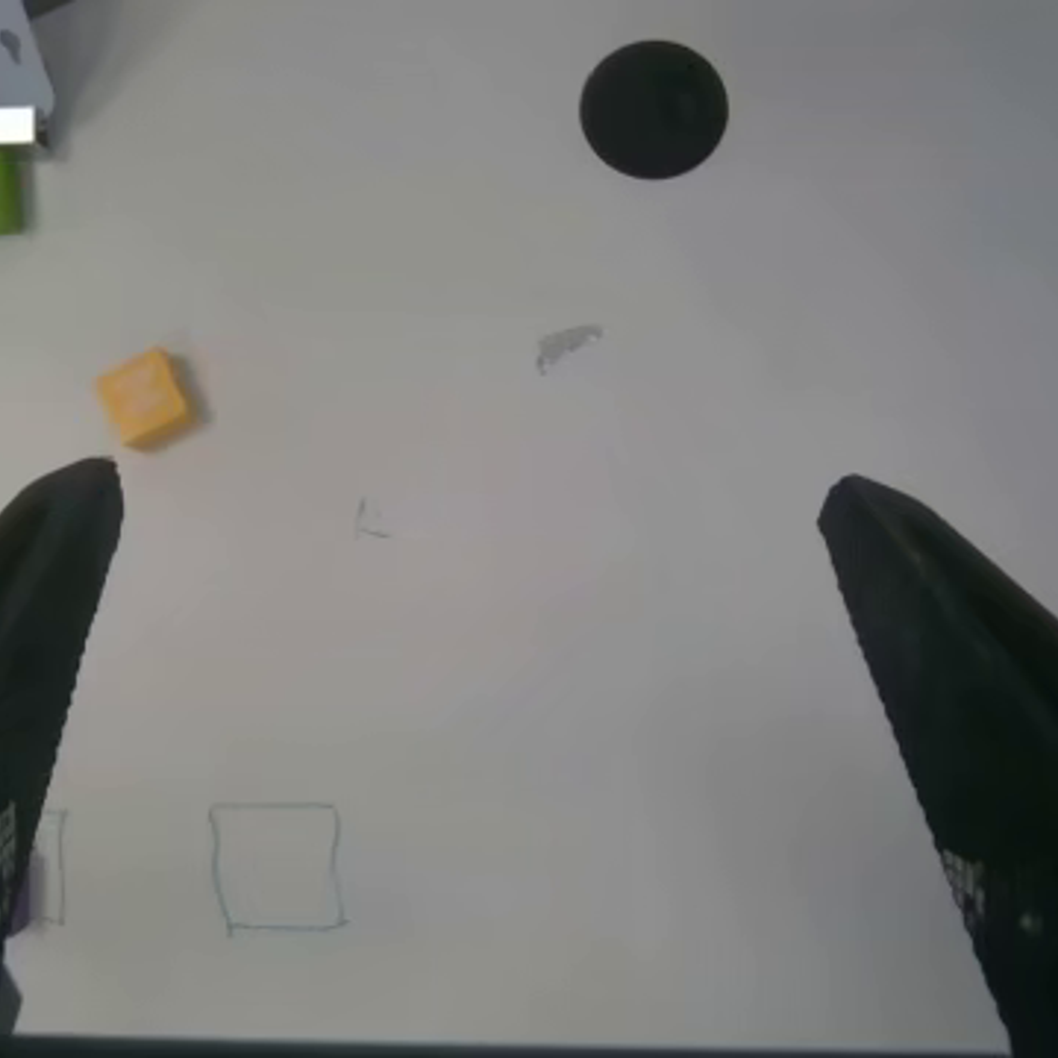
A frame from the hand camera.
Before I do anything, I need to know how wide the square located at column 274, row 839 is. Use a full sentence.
The real width of the square located at column 274, row 839 is roughly 0.047 meters.
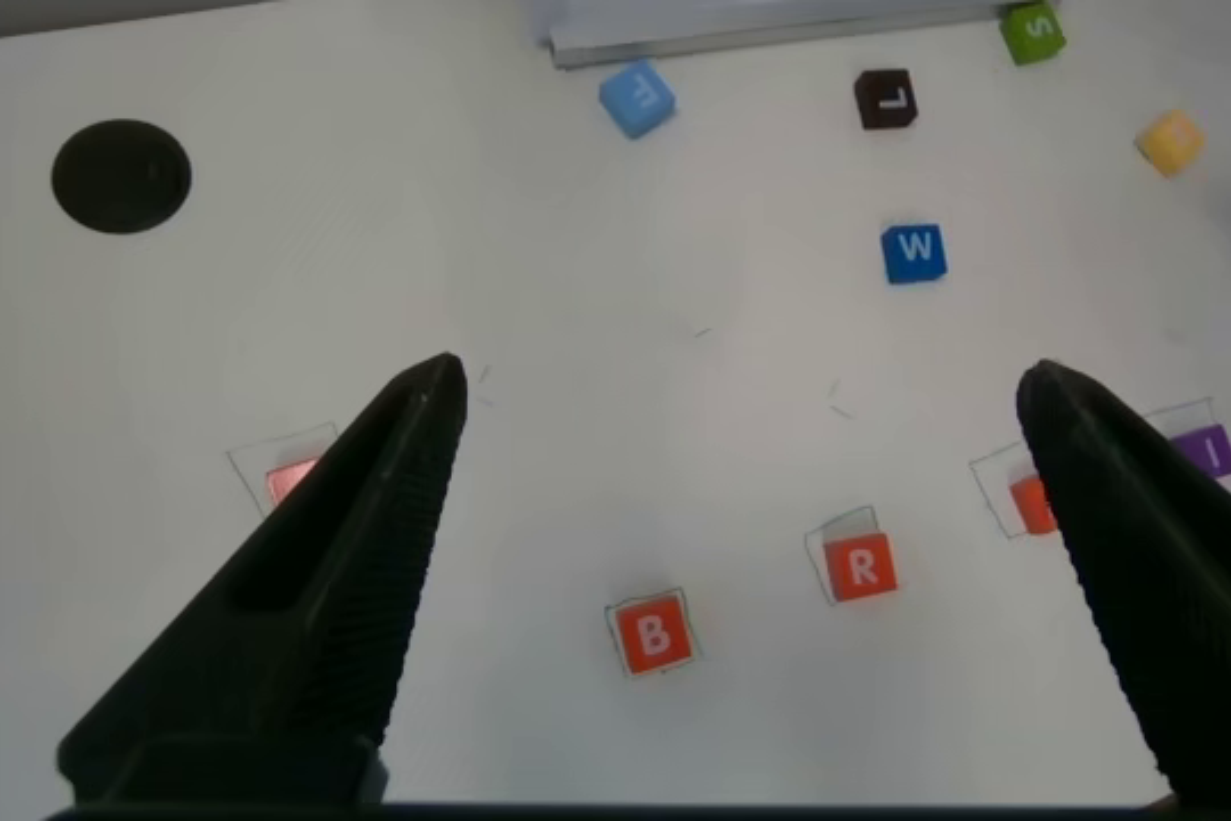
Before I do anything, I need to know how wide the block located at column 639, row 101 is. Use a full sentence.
The real width of the block located at column 639, row 101 is roughly 0.033 meters.
